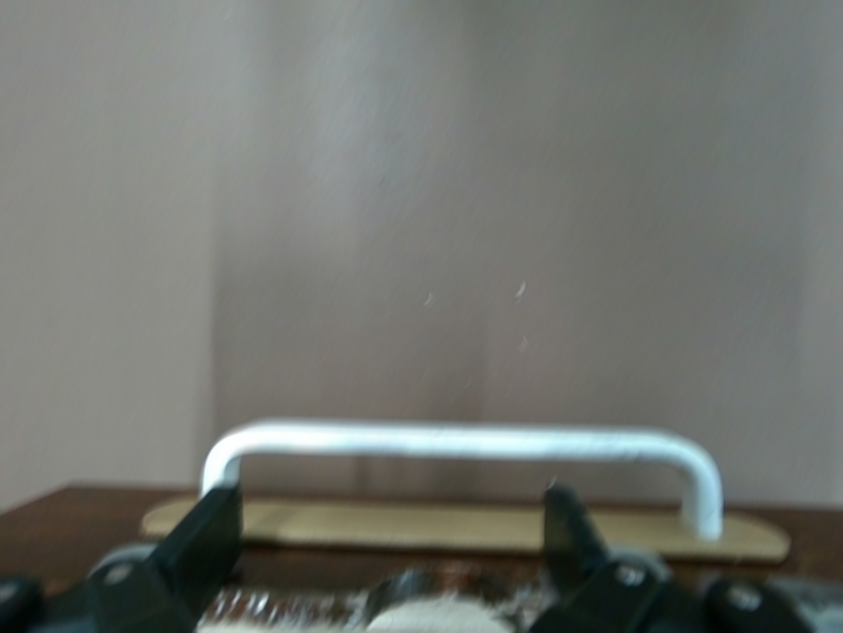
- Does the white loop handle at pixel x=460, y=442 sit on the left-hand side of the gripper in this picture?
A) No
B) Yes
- A)
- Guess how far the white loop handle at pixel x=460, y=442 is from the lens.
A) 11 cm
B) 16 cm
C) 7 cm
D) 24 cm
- B)
